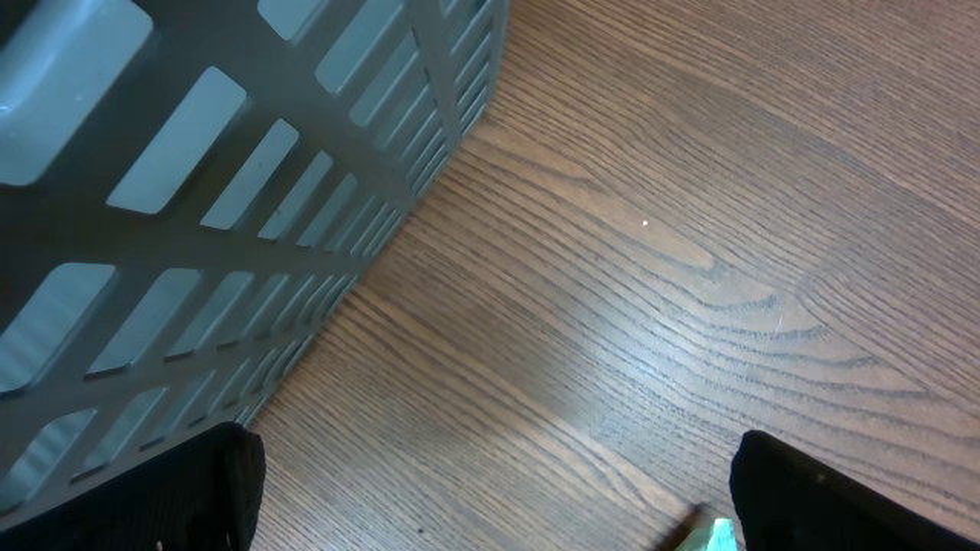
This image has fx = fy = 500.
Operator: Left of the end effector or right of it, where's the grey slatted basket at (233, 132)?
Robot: left
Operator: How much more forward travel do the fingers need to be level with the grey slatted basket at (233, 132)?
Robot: 3.4 centimetres
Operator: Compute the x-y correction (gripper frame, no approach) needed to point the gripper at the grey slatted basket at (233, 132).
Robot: 5.2 centimetres left and 5.4 centimetres up
